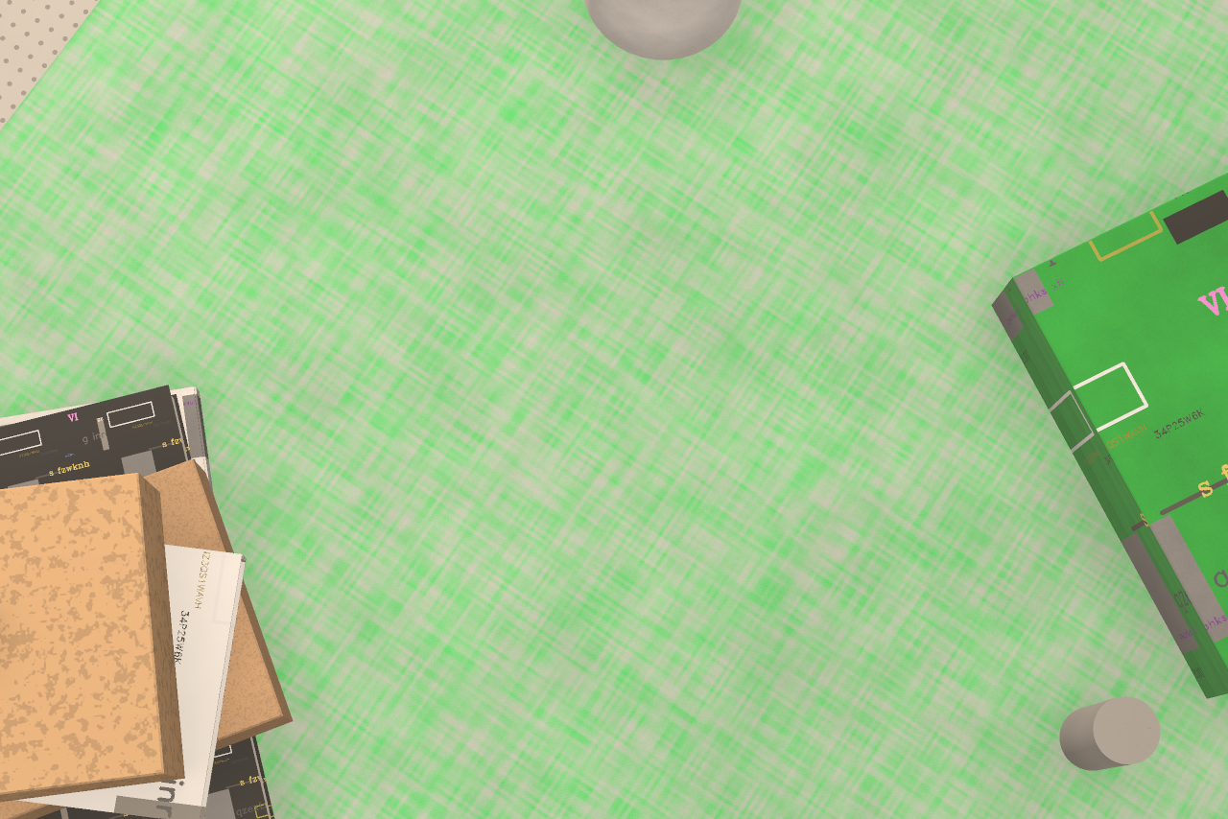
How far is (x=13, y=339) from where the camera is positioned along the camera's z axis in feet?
3.475

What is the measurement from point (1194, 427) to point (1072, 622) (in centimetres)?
11.1

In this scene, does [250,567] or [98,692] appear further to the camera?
[250,567]

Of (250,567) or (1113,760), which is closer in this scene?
(1113,760)

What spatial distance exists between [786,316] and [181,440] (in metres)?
0.296

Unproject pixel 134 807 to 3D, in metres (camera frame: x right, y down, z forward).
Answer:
(-0.204, 0.170, 0.934)

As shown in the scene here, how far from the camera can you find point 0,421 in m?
1.040

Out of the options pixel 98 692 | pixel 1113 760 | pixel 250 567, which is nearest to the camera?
pixel 98 692

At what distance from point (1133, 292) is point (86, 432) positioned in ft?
1.612

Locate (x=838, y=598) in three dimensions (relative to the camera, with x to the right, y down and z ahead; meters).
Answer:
(0.107, 0.090, 1.042)

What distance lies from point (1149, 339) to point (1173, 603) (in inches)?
4.85

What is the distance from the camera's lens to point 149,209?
1074 millimetres

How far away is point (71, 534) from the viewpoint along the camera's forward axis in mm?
905

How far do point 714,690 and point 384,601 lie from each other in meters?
0.162

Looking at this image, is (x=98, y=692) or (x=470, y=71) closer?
(x=98, y=692)

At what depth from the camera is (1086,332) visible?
1.016 meters

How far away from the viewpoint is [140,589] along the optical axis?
901 mm

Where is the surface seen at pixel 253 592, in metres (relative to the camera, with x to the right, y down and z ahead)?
(-0.171, 0.087, 1.037)

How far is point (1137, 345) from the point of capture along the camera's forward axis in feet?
3.331

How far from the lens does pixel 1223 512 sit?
1.000 metres

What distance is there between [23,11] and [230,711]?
1.277 m

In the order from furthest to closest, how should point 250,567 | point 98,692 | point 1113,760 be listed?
point 250,567
point 1113,760
point 98,692

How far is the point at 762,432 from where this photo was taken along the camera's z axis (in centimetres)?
105.8
